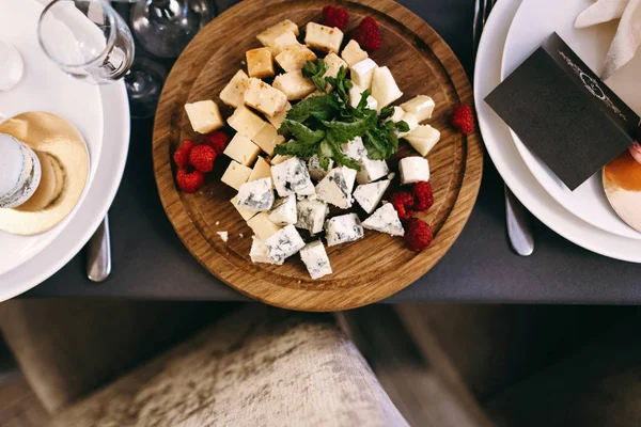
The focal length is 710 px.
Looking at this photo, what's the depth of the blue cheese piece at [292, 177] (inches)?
about 21 inches
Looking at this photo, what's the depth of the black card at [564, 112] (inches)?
about 21 inches
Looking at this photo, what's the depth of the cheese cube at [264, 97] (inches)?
about 22 inches
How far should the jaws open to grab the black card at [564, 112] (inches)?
about 4 inches
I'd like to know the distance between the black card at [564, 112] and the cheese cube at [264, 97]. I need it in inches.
about 9 inches
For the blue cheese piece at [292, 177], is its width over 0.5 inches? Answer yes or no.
yes
